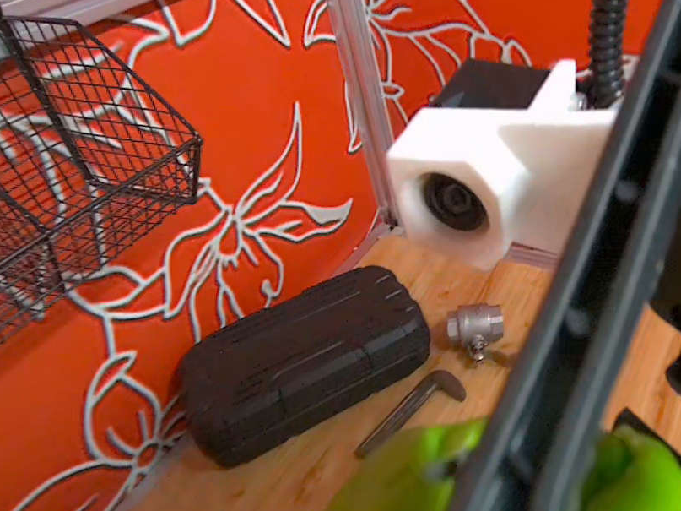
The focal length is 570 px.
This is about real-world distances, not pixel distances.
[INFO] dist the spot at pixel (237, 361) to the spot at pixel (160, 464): 14 cm.
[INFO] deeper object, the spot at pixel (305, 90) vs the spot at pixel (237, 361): The spot at pixel (305, 90).
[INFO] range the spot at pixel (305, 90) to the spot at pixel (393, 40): 13 cm.
